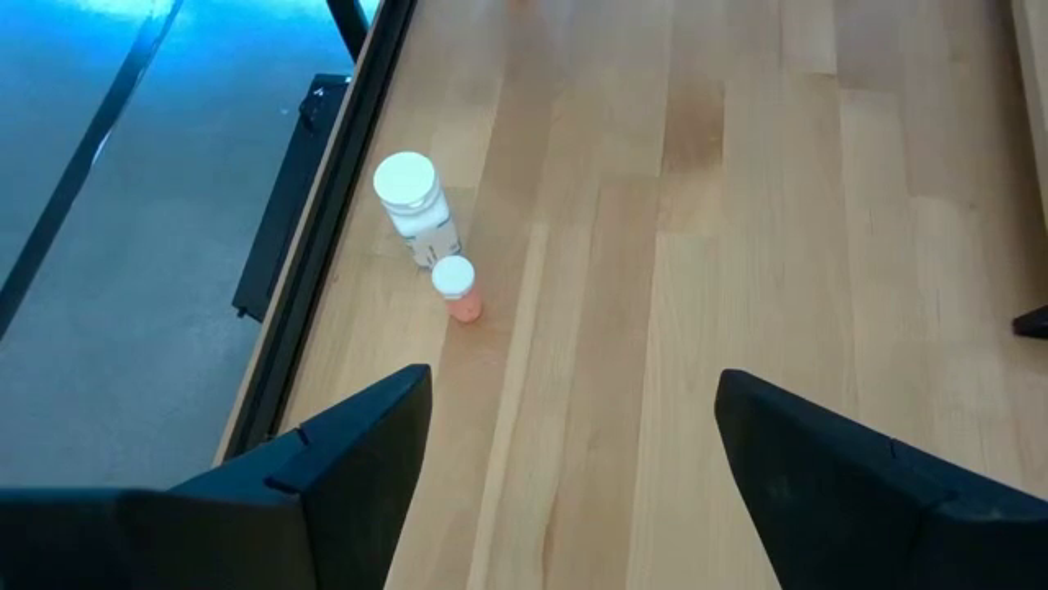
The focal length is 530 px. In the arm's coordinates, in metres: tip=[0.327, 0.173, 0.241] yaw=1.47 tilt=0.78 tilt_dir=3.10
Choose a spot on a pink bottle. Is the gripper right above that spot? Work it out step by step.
Pink bottle: pixel (452, 271)
Spot straight below the gripper: (571, 492)
Gap right in the picture ≈ -0.069 m
Gap up in the picture ≈ 0.125 m
Picture right, in the arm's axes = (cos(yaw), sin(yaw)) = (cos(1.47), sin(1.47)) = (0.101, 0.995)
Picture up, in the arm's axes = (-sin(yaw), cos(yaw)) = (-0.995, 0.101)
Move = gap right * picture right + gap up * picture up = -0.069 * (0.101, 0.995) + 0.125 * (-0.995, 0.101) = (-0.131, -0.056) m
Goal = tip + move = (0.327, 0.173) + (-0.131, -0.056) = (0.196, 0.117) m
Length of the move = sqrt((-0.131)^2 + (-0.056)^2) = 0.142 m
Lined up (within 0.02 m)? 0.142 >= 0.02, so no
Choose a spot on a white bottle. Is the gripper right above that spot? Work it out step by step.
White bottle: pixel (410, 189)
Spot straight below the gripper: (571, 492)
Gap right in the picture ≈ -0.094 m
Gap up in the picture ≈ 0.170 m
Picture right, in the arm's axes = (cos(yaw), sin(yaw)) = (cos(1.47), sin(1.47)) = (0.101, 0.995)
Picture up, in the arm's axes = (-sin(yaw), cos(yaw)) = (-0.995, 0.101)
Move = gap right * picture right + gap up * picture up = -0.094 * (0.101, 0.995) + 0.170 * (-0.995, 0.101) = (-0.179, -0.076) m
Goal = tip + move = (0.327, 0.173) + (-0.179, -0.076) = (0.148, 0.097) m
Length of the move = sqrt((-0.179)^2 + (-0.076)^2) = 0.194 m
Lined up (within 0.02 m)? 0.194 >= 0.02, so no
